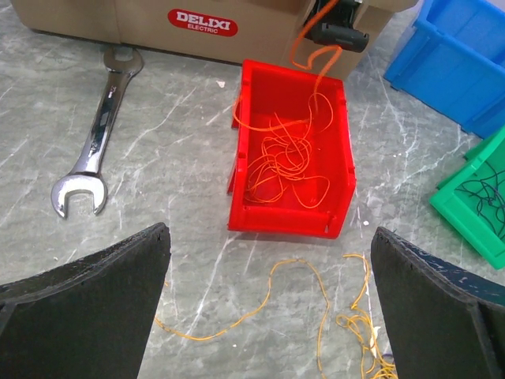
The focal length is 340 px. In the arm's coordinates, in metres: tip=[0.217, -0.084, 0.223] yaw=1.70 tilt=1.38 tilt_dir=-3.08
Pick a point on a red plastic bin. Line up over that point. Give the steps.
Red plastic bin: at (277, 87)
Where the gripper would land: (209, 306)
Error right in the image ≈ 0.043 m
Error up in the image ≈ 0.236 m
Image right, in the arm's axes = (cos(yaw), sin(yaw)) = (cos(1.70), sin(1.70)) = (-0.129, 0.992)
Image up, in the arm's axes = (-sin(yaw), cos(yaw)) = (-0.992, -0.129)
Move = error right × image right + error up × image up = 0.043 × (-0.129, 0.992) + 0.236 × (-0.992, -0.129) = (-0.240, 0.012) m
Target = tip + move = (0.217, -0.084) + (-0.240, 0.012) = (-0.023, -0.072) m
Distance to move = √((-0.240)² + 0.012²) = 0.240 m
Lined up already (within 0.02 m)? 0.240 ≥ 0.02, so no
